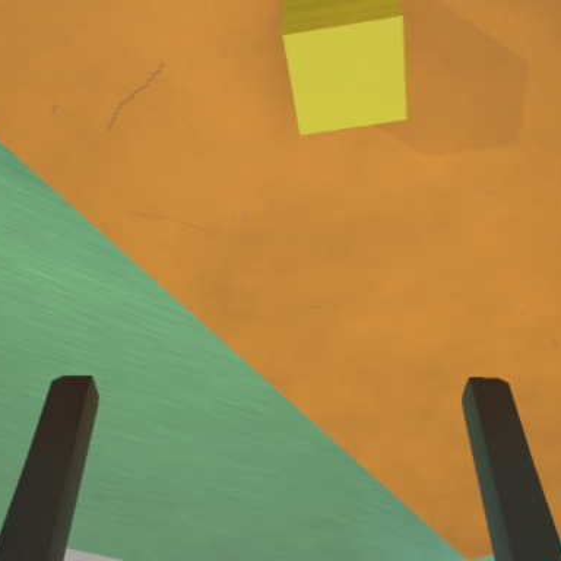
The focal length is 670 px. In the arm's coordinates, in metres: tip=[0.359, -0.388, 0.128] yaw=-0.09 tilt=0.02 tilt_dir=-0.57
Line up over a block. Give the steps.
Block: pixel (345, 62)
Where the gripper would land: (276, 78)
Gap right in the image ≈ 0.015 m
Gap up in the image ≈ 0.019 m
Image right, in the arm's axes = (cos(yaw), sin(yaw)) = (cos(-0.09), sin(-0.09)) = (0.996, -0.090)
Image up, in the arm's axes = (-sin(yaw), cos(yaw)) = (0.090, 0.996)
Move = gap right · image right + gap up · image up = 0.015 · (0.996, -0.090) + 0.019 · (0.090, 0.996) = (0.017, 0.018) m
New position = tip + move = (0.359, -0.388) + (0.017, 0.018) = (0.376, -0.370) m
Length of the move = √(0.017² + 0.018²) = 0.025 m
Lined up already (within 0.02 m)? 0.025 ≥ 0.02, so no
